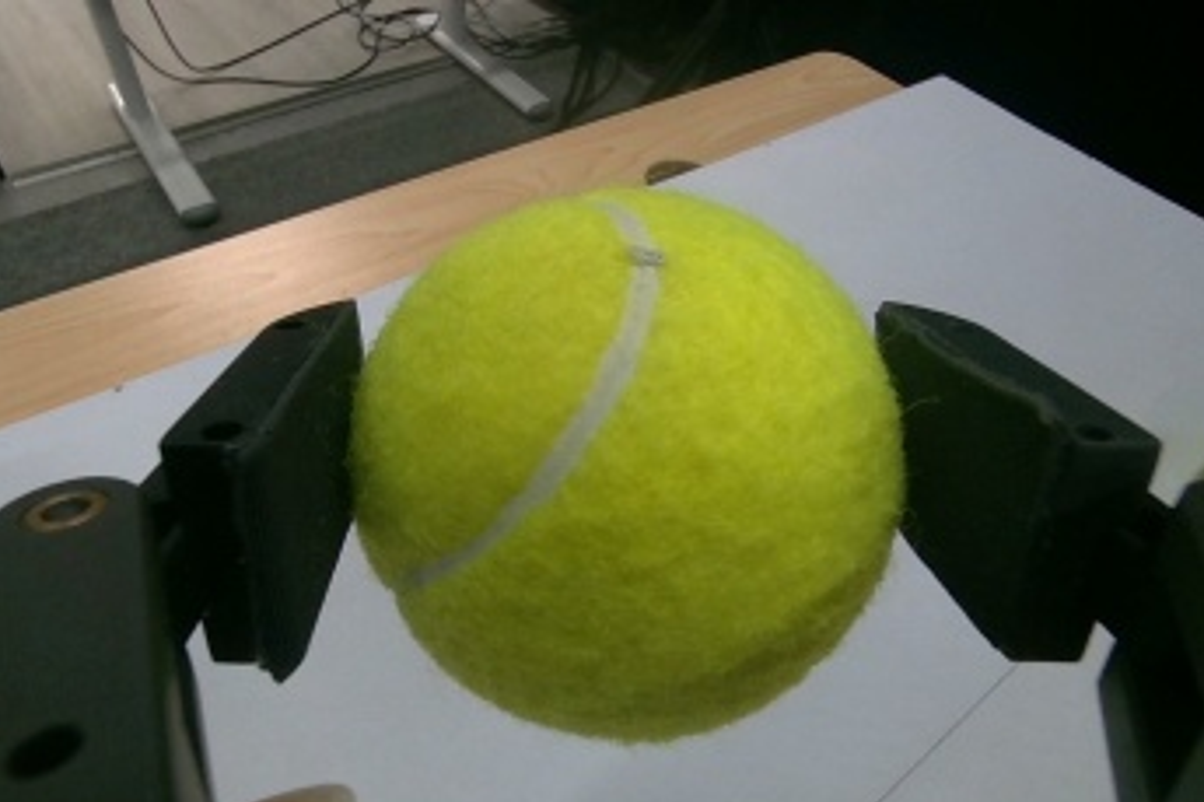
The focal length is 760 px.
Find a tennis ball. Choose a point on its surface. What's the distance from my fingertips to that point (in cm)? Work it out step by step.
Where the fingertips would meet: pixel (600, 387), depth ≈ 10.8 cm
Tennis ball: pixel (624, 432), depth ≈ 6.2 cm
Ahead = object depth - fingertip depth = 6.2 - 10.8 = -4.6 cm
Right of the fingertips ≈ 0.0 cm
Down from the fingertips ≈ 0.6 cm
Total distance = sqrt(ahead^2 + right^2 + down^2) = sqrt((-4.6)^2 + 0.0^2 + 0.6^2) = 4.6 cm
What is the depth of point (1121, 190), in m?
0.500
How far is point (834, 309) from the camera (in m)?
0.074
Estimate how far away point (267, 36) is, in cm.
196.1
